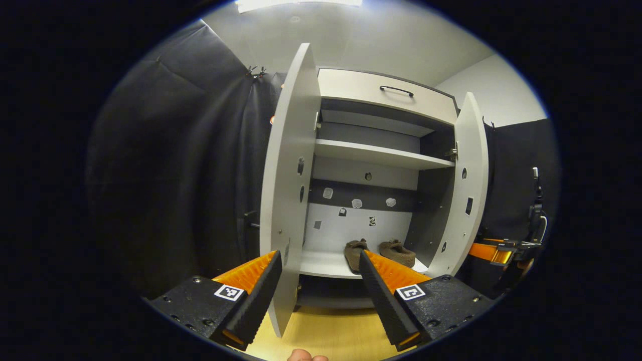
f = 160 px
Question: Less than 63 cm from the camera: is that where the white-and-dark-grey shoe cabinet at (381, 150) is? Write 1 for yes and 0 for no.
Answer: 1

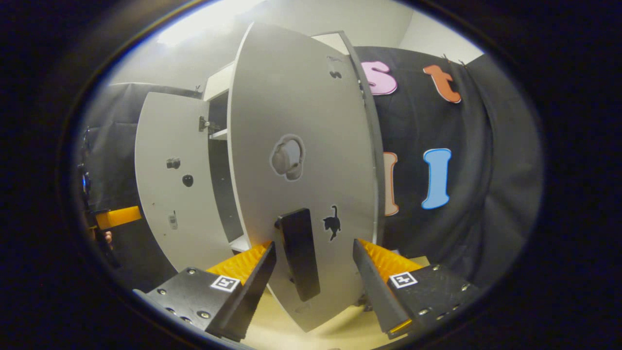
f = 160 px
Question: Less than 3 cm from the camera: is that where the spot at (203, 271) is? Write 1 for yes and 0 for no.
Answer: 0

